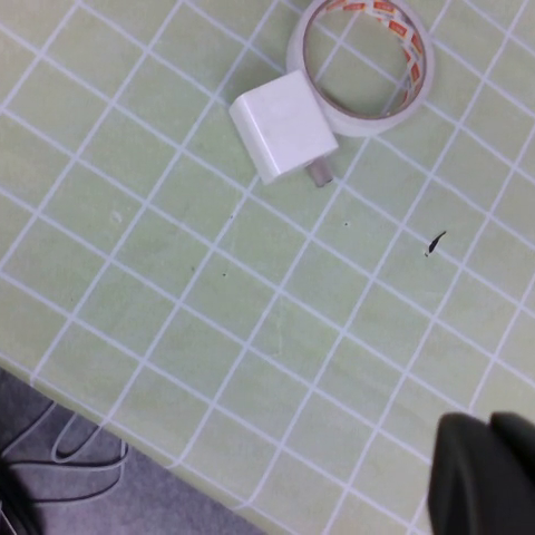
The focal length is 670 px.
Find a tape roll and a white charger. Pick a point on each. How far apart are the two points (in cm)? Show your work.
Tape roll: pixel (362, 46), depth ≈ 45.5 cm
White charger: pixel (284, 125), depth ≈ 40.4 cm
Offset in the image plane ≈ 8.6 cm
Depth offset = 45.5 - 40.4 = 5.1 cm
Straight-line distance = √(offset in the image plane² + depth offset²) = √(8.6² + 5.1²) = 10.0 cm
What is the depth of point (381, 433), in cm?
42.7
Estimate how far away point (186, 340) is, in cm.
40.4
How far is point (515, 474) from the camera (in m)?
0.094
